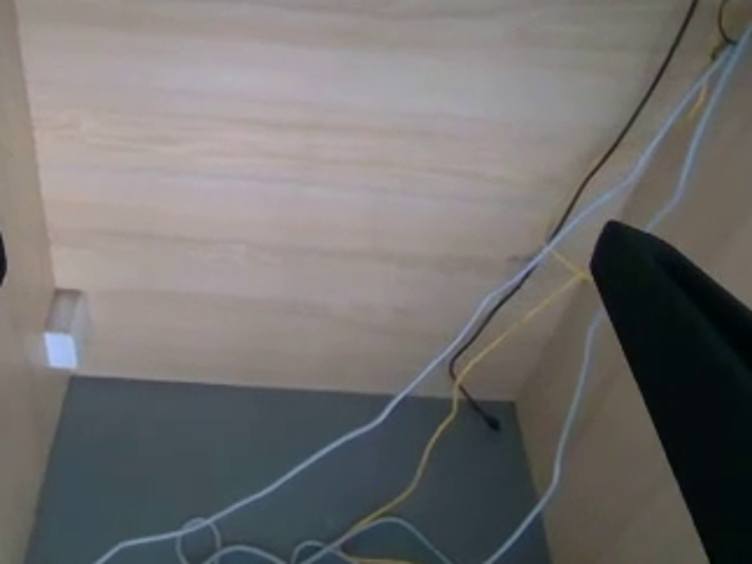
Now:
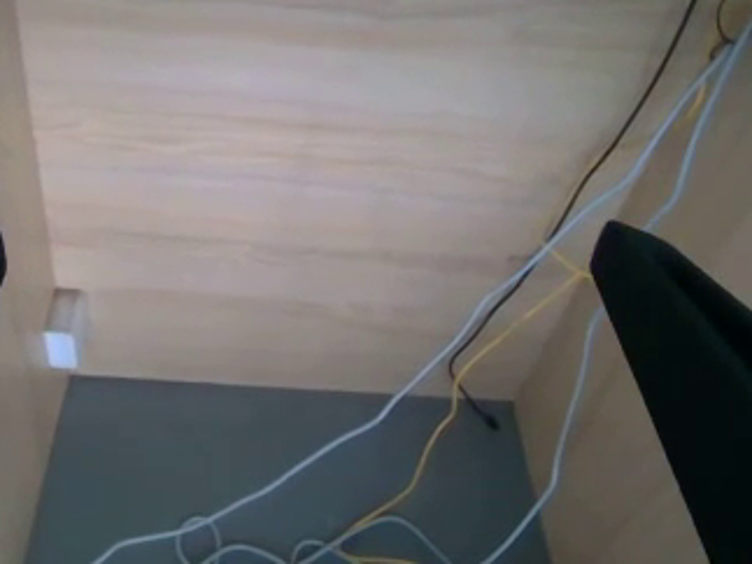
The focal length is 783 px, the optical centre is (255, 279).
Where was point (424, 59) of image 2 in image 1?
[425, 60]
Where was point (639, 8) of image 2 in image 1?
[641, 8]
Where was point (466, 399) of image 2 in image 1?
[467, 400]
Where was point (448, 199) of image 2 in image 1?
[448, 200]
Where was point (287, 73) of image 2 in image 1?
[287, 74]
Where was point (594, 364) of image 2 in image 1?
[595, 365]
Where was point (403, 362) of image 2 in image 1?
[405, 363]
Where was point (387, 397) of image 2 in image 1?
[388, 398]
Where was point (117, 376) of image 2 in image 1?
[117, 376]
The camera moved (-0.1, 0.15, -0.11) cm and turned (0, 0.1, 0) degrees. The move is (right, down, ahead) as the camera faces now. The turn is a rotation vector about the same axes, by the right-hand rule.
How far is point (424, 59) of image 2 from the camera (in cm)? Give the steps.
Match in image 1: (425, 60)
Lens distortion: small
With the camera's turn undone = (425, 60) rotated by (0, -0.1, 0) degrees = (424, 60)
Parallax in y = 60 − 59 = 1 px, too small to triangulate
Estimated depth ≈ 88.6 cm
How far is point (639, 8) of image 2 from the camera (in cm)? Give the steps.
Match in image 1: (641, 8)
Lens distortion: small
With the camera's turn undone = (641, 8) rotated by (0, -0.1, 0) degrees = (639, 8)
Parallax in x = 639 − 639 = 0 px, too small to triangulate
Estimated depth ≈ 84.0 cm
